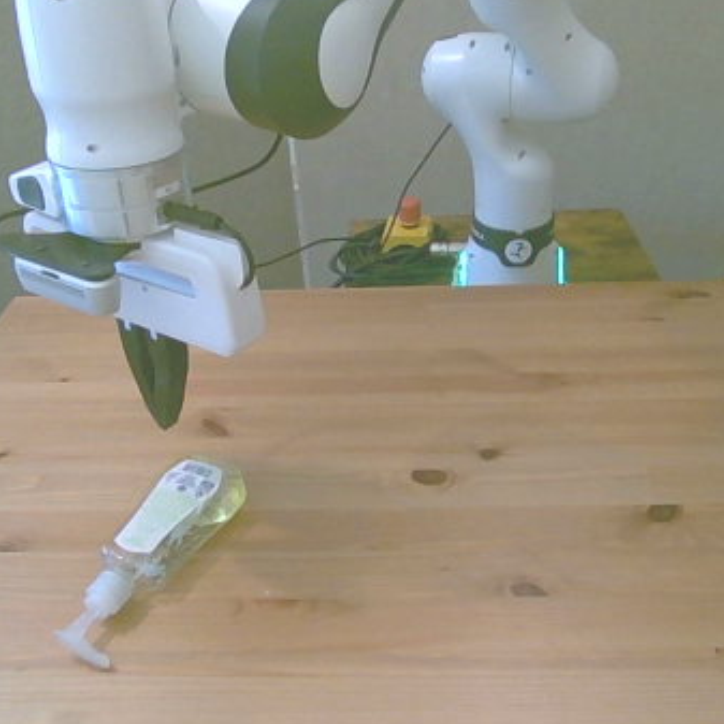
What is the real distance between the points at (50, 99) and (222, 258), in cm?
13.5
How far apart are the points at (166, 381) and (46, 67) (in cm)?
24.0
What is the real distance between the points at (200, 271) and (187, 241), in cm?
2.2
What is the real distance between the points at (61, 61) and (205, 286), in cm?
15.3
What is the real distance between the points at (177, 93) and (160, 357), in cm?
18.6
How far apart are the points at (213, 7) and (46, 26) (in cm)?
10.0
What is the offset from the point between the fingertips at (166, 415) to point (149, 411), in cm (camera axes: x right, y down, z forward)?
-1.1, -0.4, -1.0
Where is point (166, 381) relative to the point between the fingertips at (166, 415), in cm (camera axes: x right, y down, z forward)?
0.9, -2.8, -3.4
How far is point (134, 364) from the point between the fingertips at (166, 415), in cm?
5.3
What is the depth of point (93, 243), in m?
0.56
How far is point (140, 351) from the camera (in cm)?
62.7
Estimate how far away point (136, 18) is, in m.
0.49
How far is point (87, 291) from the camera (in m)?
0.62
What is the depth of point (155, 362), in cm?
62.3
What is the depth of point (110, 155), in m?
0.51
